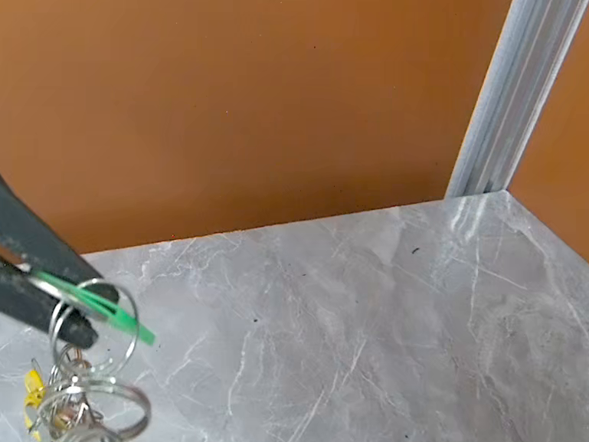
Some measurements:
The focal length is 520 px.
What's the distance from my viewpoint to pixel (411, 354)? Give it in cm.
approx. 52.9 cm
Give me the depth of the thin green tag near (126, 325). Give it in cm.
approx. 10.1 cm
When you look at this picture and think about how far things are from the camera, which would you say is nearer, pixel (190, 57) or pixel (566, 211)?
pixel (190, 57)
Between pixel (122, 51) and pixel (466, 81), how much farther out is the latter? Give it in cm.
approx. 19.0 cm
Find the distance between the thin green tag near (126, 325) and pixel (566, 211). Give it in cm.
approx. 63.8 cm
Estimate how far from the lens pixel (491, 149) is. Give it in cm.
approx. 69.7 cm
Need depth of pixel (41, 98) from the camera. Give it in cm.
approx. 45.6 cm
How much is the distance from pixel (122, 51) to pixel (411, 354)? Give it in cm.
approx. 37.0 cm
